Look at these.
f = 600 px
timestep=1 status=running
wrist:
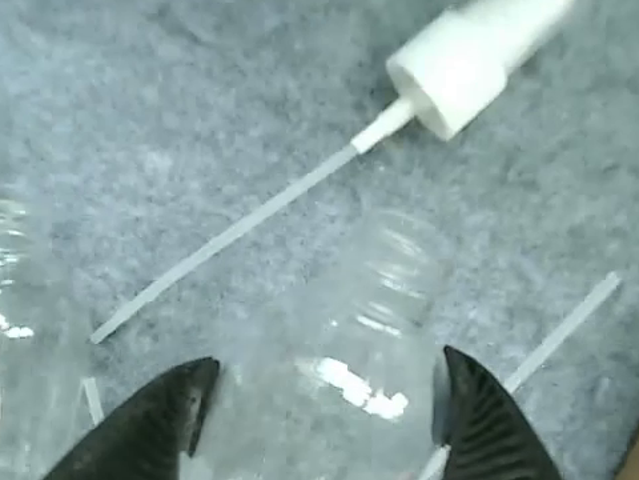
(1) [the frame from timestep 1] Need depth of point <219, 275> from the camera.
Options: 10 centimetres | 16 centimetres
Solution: 16 centimetres
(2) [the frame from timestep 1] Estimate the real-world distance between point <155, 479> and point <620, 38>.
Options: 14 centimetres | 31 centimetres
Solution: 14 centimetres
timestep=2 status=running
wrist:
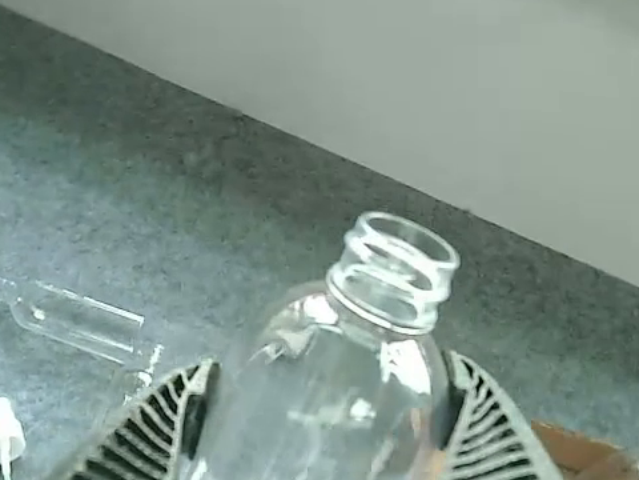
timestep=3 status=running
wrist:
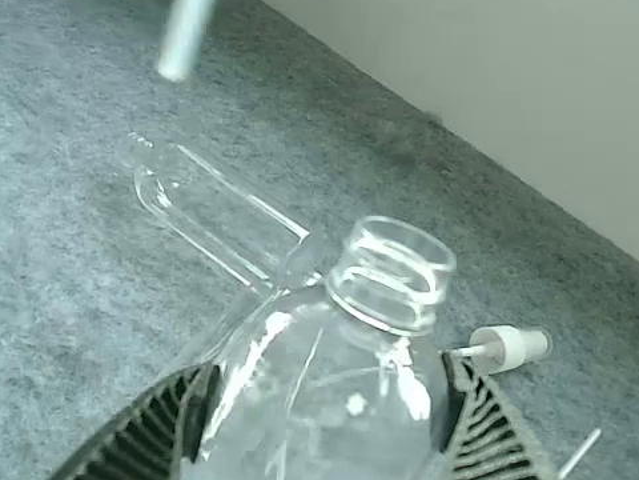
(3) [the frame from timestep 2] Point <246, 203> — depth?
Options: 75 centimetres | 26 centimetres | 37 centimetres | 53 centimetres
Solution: 53 centimetres
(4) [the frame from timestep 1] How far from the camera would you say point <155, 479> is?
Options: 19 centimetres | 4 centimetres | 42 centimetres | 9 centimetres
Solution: 9 centimetres
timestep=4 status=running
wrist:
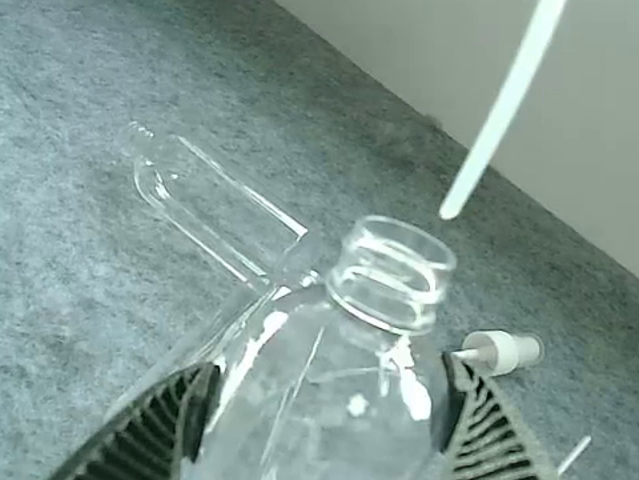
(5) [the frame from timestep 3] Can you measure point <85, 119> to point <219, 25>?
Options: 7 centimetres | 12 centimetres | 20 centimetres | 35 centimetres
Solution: 20 centimetres
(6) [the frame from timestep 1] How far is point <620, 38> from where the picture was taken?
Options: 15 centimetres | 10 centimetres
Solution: 15 centimetres
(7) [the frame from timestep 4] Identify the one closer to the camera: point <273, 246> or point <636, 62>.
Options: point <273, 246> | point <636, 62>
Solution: point <273, 246>
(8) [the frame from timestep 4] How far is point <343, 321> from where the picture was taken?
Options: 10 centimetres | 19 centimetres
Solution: 10 centimetres
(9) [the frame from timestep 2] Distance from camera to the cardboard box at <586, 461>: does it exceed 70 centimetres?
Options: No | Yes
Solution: No
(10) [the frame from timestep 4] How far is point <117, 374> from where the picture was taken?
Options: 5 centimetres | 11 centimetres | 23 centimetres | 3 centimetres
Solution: 23 centimetres
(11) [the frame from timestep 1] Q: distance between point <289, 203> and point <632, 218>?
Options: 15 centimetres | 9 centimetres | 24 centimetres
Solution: 9 centimetres
